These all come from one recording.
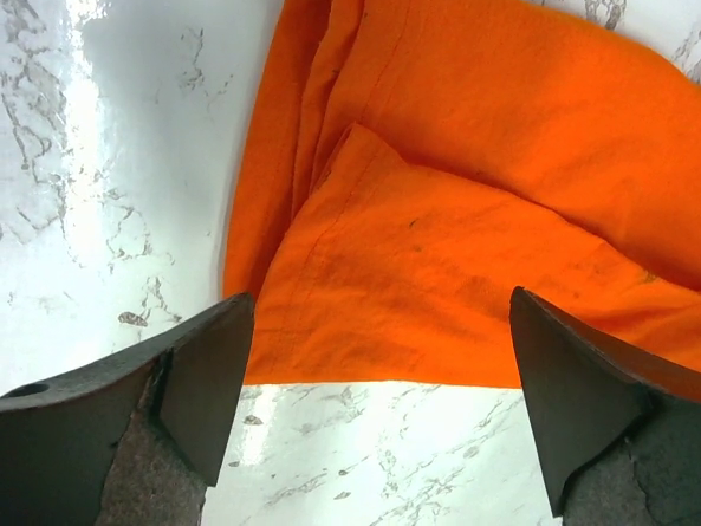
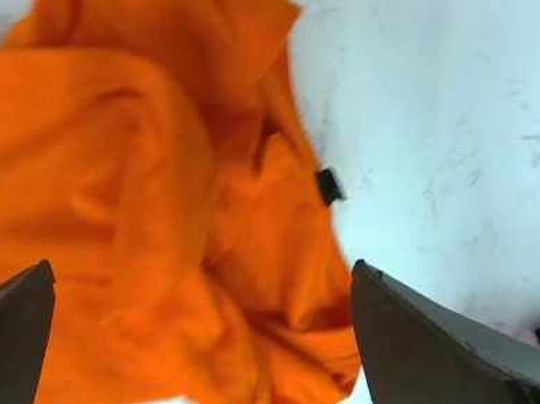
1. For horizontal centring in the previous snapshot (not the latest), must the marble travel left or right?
Right
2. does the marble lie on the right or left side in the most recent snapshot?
Right
